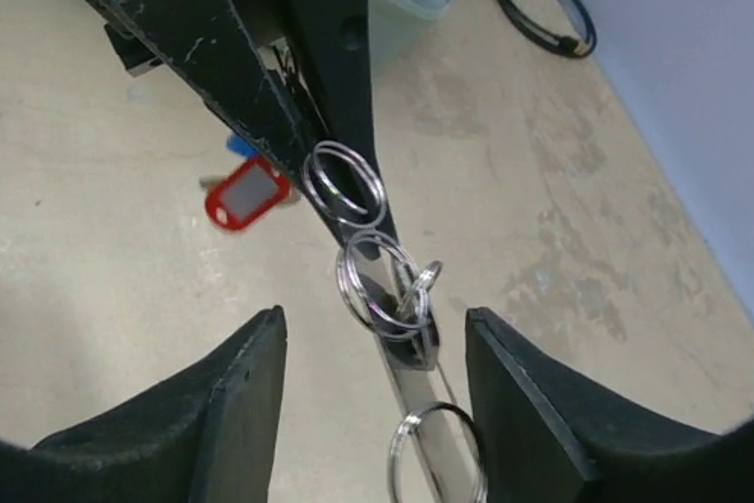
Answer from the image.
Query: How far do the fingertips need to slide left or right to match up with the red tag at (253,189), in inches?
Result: left: 1.4 in
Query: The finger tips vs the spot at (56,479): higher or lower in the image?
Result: higher
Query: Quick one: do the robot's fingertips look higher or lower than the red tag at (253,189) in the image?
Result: lower
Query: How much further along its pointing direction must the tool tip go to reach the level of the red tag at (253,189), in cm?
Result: 4.7 cm
